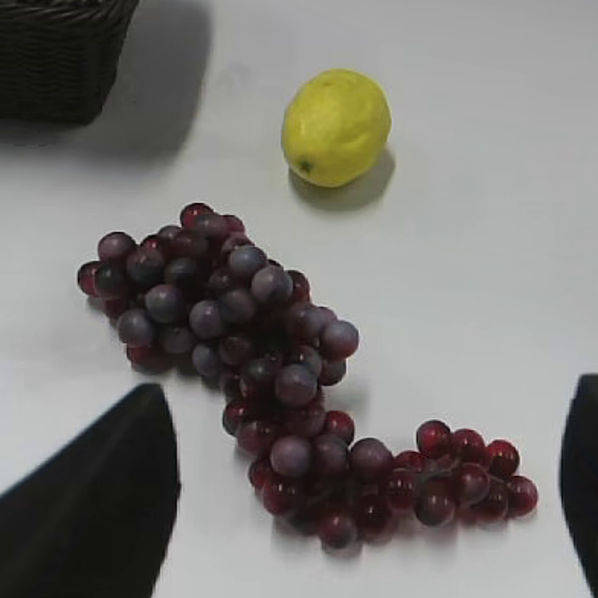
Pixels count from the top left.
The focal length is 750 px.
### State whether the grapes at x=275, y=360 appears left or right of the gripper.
Left.

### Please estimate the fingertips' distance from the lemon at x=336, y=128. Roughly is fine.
30 centimetres.

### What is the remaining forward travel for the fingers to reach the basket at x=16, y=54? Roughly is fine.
30 centimetres.

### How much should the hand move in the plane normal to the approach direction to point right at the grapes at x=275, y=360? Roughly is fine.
Left 4 centimetres / down 9 centimetres.

